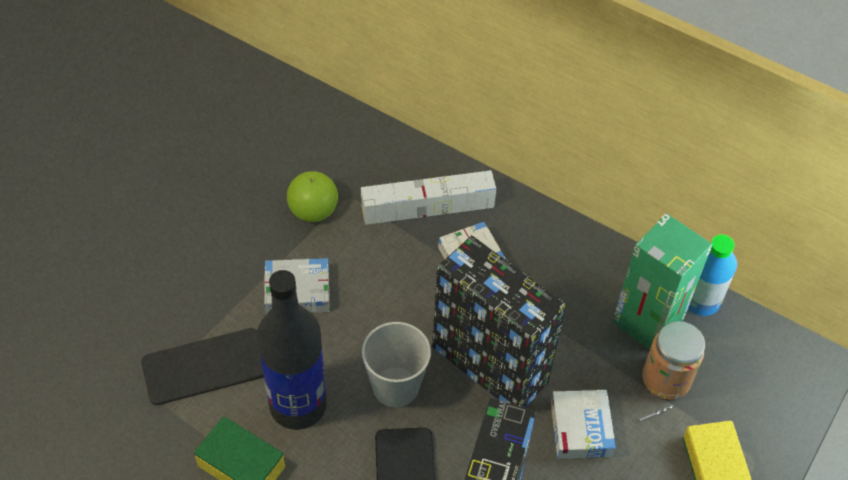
<question>distance from camera to the box at 428,197? Reply in plain English.</question>
<answer>Measured from the camera, the box at 428,197 is 5.8 feet away.</answer>
<question>What is the depth value of the surface at 7,186? Reply in plain English.</question>
<answer>The surface at 7,186 appears at a camera distance of 6.0 feet.</answer>
<question>Distance of the jar at 673,360 from camera < 10 feet? Write 1 for yes and 0 for no.</question>
<answer>1</answer>
